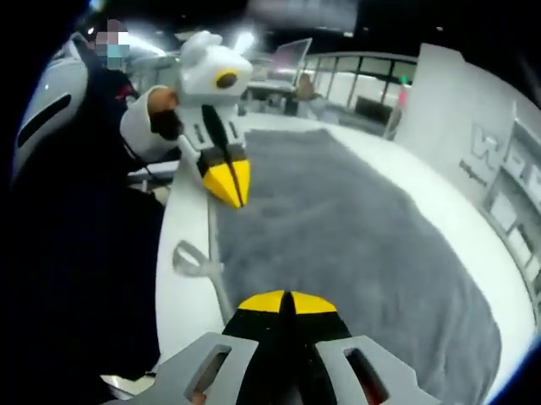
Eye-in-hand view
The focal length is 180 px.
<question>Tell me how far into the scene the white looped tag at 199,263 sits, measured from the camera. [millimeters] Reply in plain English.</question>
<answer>Relative to the camera, the white looped tag at 199,263 sits at a depth of 127 millimeters.</answer>
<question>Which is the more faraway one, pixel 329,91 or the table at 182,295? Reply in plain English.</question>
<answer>Between pixel 329,91 and the table at 182,295, the greater distance from the camera belongs to pixel 329,91.</answer>
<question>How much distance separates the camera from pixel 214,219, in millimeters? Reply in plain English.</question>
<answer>The distance between the lens and pixel 214,219 is 164 millimeters.</answer>
